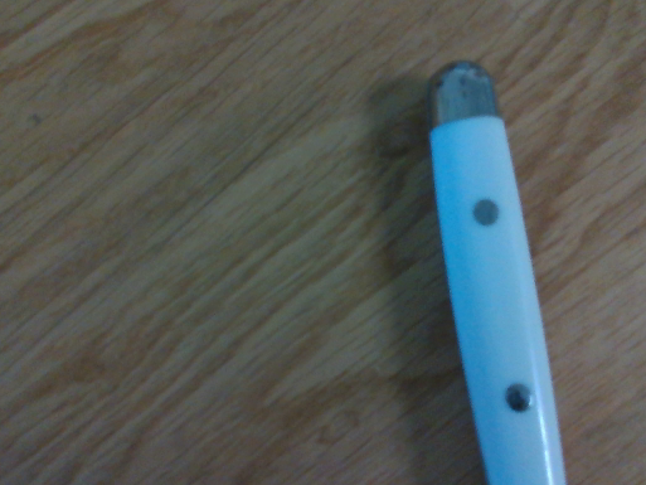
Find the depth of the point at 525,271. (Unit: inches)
5.8
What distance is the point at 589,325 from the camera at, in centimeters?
15.9
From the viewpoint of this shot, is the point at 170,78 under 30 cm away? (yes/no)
Yes
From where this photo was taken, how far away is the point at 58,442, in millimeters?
151
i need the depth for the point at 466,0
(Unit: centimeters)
17.3
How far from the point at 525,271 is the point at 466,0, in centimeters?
6.5
